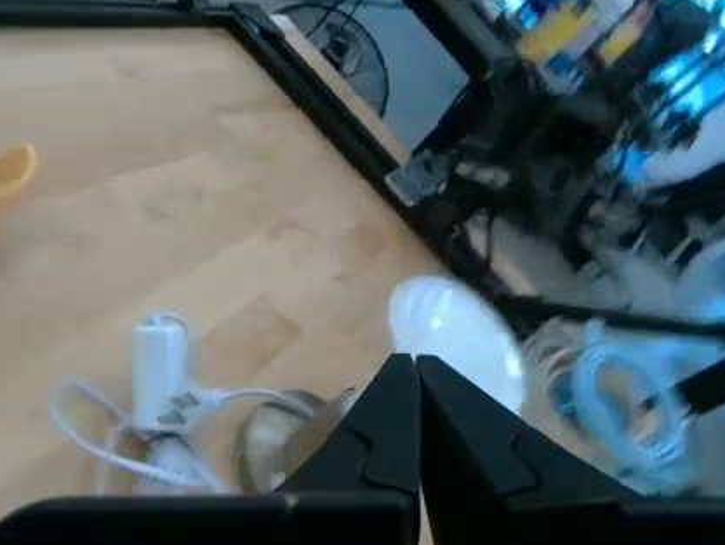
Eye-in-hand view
What's the depth of pixel (x=699, y=387) in this frame?

Somewhere near 66.1 centimetres.

In this picture, how far from the camera is the charger at (x=160, y=356)?

It's roughly 31.9 centimetres from the lens.

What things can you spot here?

A black gripper, a wooden tabletop, a white block with a cable, a white rounded object, a metallic object, part of an orange item, coiled cables and a fan-like object.

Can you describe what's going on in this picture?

A dark two-fingered gripper reaches over a light wooden tabletop with a black frame along its edge. Near the gripper are a white block with a cable, a shiny metallic object and a white rounded object. Beyond the table, the background is a blurry clutter of dark equipment, coiled cables and what looks like a fan.

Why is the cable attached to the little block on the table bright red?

It isn't red; the cable is white.

